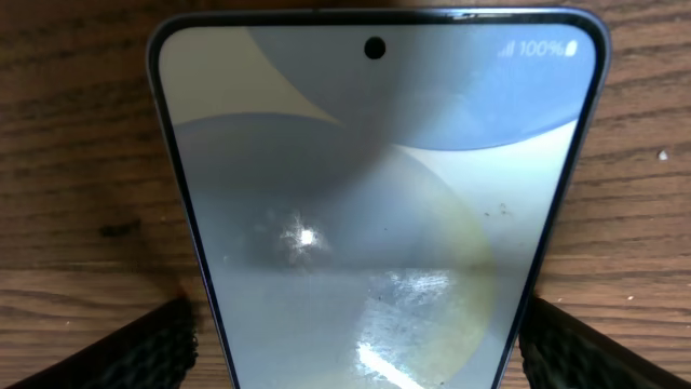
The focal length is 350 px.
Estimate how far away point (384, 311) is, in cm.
8.8
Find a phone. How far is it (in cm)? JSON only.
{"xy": [375, 128], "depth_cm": 6.4}
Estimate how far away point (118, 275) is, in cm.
8.9
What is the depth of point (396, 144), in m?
0.066
